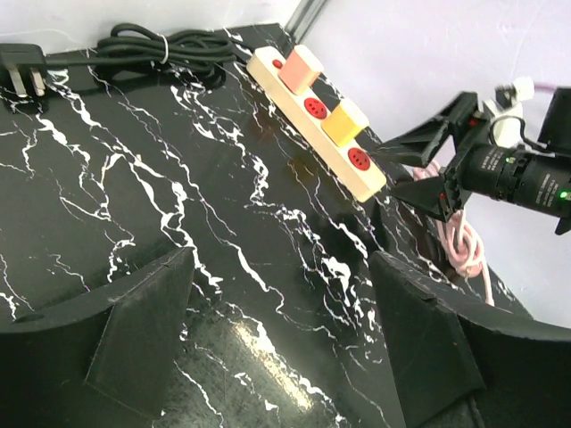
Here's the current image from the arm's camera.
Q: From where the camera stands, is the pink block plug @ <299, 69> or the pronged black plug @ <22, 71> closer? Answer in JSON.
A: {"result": "pronged black plug"}
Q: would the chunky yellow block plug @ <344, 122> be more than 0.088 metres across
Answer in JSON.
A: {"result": false}
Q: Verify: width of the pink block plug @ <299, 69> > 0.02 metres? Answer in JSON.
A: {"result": true}
